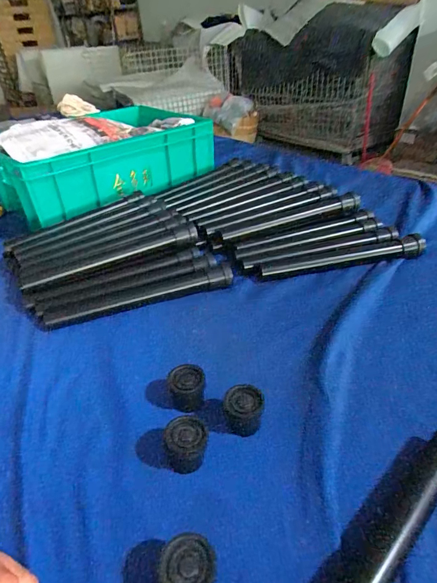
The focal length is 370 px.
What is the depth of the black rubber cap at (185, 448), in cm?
31.3
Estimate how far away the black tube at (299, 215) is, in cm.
60.8
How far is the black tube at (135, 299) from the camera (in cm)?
50.0
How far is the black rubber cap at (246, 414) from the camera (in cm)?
34.0
